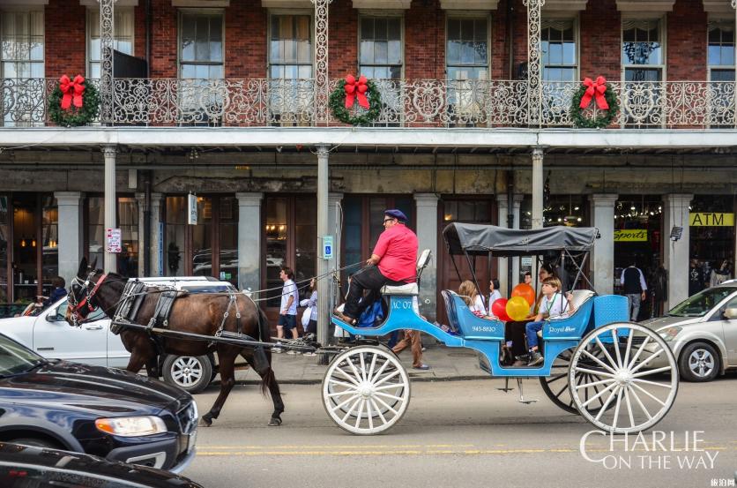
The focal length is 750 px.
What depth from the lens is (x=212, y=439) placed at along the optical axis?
8477 mm

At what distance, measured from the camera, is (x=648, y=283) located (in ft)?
60.7

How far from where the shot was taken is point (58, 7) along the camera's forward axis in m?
17.6

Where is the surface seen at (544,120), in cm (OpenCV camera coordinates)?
(379, -266, 1611)

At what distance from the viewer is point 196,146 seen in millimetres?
15703

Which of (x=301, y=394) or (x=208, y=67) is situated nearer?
(x=301, y=394)

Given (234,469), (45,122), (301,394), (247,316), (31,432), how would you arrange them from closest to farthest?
1. (31,432)
2. (234,469)
3. (247,316)
4. (301,394)
5. (45,122)

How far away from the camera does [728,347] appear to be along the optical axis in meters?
12.8

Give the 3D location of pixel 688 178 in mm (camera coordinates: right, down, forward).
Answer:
(7703, -1573, 18031)

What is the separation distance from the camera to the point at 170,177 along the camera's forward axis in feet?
58.6

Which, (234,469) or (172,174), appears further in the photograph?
(172,174)

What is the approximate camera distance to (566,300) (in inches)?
365

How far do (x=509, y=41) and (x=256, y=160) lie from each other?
6655 mm

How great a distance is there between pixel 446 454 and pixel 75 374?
12.1 ft

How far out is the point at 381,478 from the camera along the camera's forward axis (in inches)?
269

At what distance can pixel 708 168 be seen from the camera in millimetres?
17938

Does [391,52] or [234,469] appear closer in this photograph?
[234,469]

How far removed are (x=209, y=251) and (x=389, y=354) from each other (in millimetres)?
10754

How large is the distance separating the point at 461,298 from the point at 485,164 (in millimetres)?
9251

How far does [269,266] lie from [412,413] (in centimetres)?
887

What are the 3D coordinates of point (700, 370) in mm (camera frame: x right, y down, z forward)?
(5668, 2153, 12773)

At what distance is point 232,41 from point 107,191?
5.12 metres

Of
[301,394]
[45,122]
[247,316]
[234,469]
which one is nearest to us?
[234,469]
